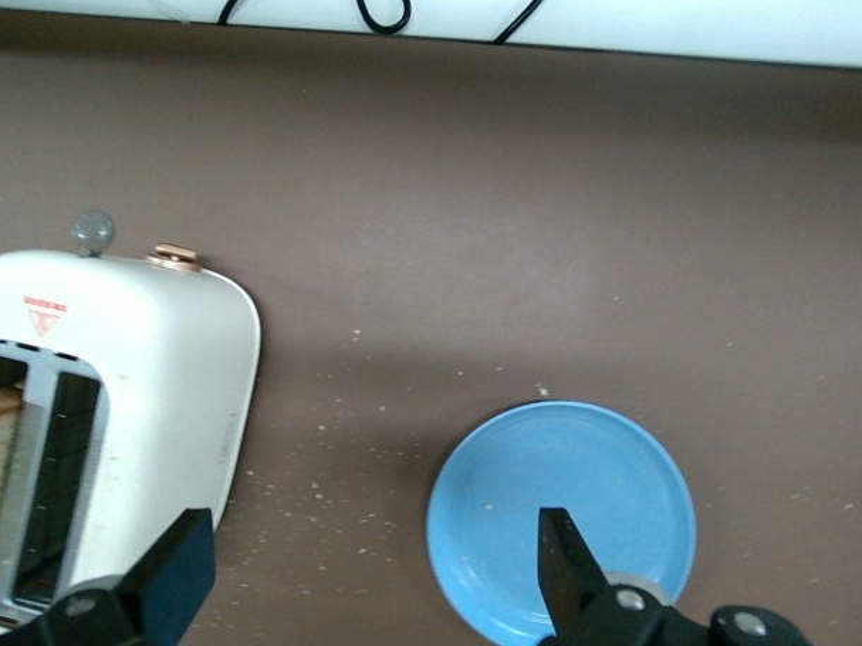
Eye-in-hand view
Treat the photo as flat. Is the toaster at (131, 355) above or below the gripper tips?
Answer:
above
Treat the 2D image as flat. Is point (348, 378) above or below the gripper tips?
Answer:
above
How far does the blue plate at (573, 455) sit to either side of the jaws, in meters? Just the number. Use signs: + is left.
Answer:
-0.135
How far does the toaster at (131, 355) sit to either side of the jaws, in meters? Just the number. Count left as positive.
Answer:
+0.138
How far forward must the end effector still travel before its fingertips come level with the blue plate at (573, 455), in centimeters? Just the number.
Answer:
25.9
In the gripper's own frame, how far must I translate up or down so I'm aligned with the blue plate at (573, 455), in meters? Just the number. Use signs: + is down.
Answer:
+0.073
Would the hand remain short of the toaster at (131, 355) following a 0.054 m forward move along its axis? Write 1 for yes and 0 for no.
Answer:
1
